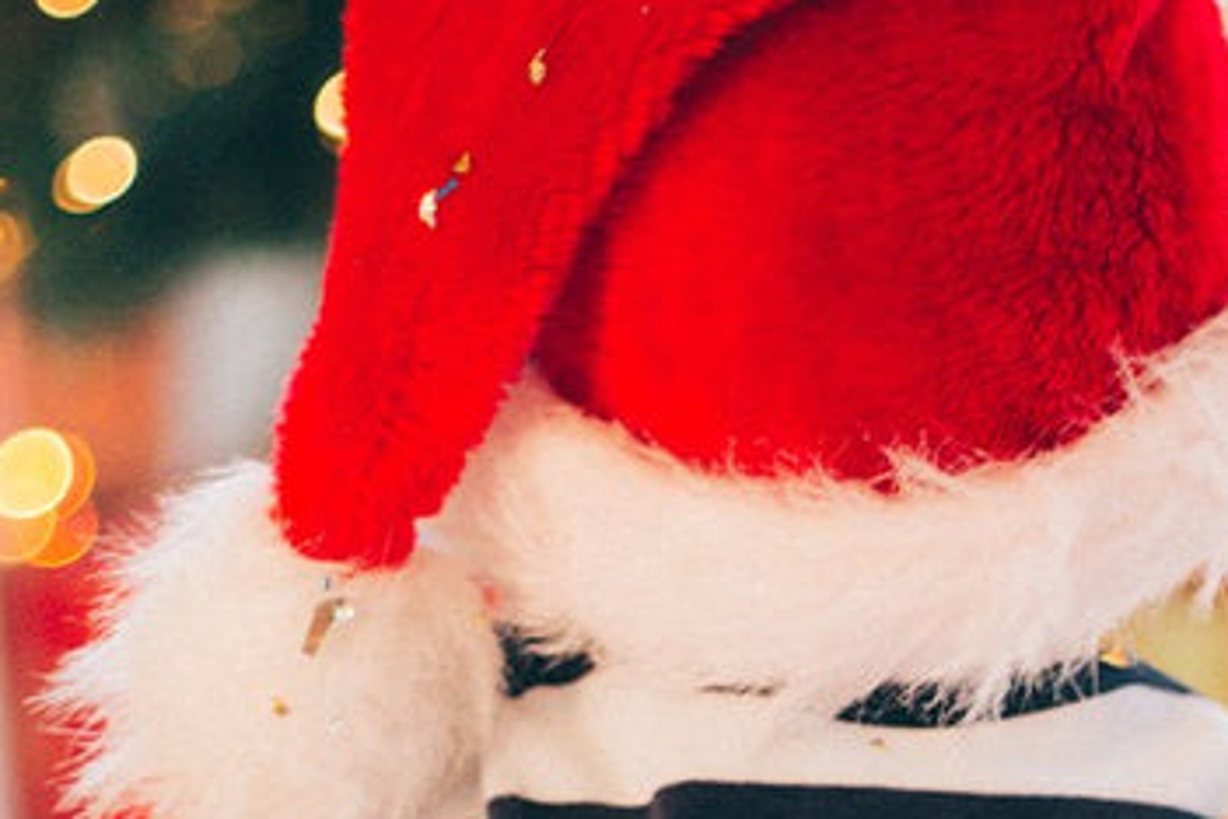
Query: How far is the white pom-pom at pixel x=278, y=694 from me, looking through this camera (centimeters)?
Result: 86.1 cm.
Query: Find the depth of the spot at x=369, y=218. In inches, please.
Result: 33.0 in.
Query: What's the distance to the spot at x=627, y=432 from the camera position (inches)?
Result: 32.8 in.
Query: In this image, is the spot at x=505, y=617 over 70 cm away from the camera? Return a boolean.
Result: True
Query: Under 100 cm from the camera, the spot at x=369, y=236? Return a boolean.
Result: True
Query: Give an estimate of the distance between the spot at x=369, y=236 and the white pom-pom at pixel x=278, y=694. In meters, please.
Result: 0.110 m.
